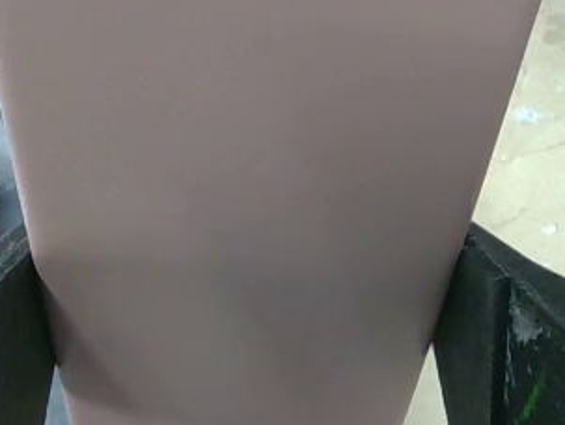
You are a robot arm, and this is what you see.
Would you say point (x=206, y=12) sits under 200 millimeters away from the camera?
Yes
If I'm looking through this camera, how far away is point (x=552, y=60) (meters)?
0.520
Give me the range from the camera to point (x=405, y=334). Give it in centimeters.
12.7
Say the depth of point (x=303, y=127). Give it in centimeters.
9.7
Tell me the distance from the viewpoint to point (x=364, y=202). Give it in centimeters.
10.7
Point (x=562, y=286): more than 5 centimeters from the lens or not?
Yes
